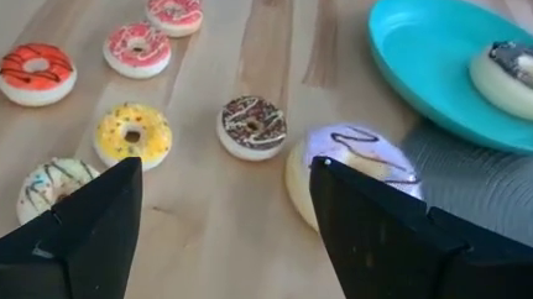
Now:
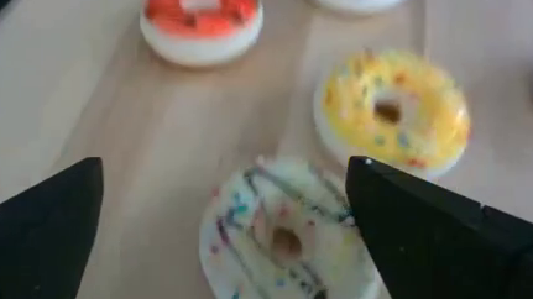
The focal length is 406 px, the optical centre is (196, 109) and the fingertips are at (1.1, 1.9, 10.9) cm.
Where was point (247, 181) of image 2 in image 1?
[45, 169]
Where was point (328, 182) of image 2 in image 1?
[87, 169]
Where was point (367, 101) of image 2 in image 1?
[120, 130]
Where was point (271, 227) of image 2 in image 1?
[56, 193]
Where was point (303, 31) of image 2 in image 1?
[102, 86]
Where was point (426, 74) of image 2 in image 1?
[151, 117]
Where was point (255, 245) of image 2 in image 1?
[44, 200]
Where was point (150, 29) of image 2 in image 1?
[2, 81]
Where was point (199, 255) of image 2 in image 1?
[16, 206]
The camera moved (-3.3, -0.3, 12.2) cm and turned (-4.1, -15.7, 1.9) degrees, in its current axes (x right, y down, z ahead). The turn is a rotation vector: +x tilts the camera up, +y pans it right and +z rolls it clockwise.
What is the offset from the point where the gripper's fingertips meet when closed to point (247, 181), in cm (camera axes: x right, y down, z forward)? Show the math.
Same point in image 1: (45, 169)
Lens distortion: small
Corrected for the turn = (45, 169) rotated by (4.1, 15.7, -1.9) degrees = (165, 140)
Shift in x = 165 - 247 = -82 px
Pixels from centre = 165 - 196 = -31 px
Depth = (focal length * move right - pixels from centre * move ahead) / shift = (406 * (-3.3) - (-31) * 12.2) / (-82) = (-1339.8 - (-378.2)) / (-82) = -961.6 / (-82) = 11.7 cm
Right of the camera = (x - centre x) * depth / focal length = (247 - 196) * 11.7 / 406 = 1.5 cm
Down from the camera = (y - centre y) * depth / focal length = (181 - 109) * 11.7 / 406 = 2.1 cm
From the fingertips = (right, down, depth) - fingertips = (1.5, 2.1, 11.7) - (1.1, 1.9, 10.9) = (0.4, 0.2, 0.8) cm
Is that point where the fingertips would close? maybe
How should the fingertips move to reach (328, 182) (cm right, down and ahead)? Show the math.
Same point in image 1: (87, 169)
Lens distortion: small
Corrected for the turn = (87, 169) rotated by (4.1, 15.7, -1.9) degrees = (203, 140)
Shift in x = 203 - 328 = -125 px
Pixels from centre = 203 - 196 = 7 px
Depth = (focal length * move right - pixels from centre * move ahead) / shift = (406 * (-3.3) - 7 * 12.2) / (-125) = (-1339.8 - 85.4) / (-125) = -1425.2 / (-125) = 11.4 cm
Right of the camera = (x - centre x) * depth / focal length = (328 - 196) * 11.4 / 406 = 3.7 cm
Down from the camera = (y - centre y) * depth / focal length = (182 - 109) * 11.4 / 406 = 2.0 cm
From the fingertips = (right, down, depth) - fingertips = (3.7, 2.0, 11.4) - (1.1, 1.9, 10.9) = (2.6, 0.1, 0.5) cm
Is that point where the fingertips would close? maybe
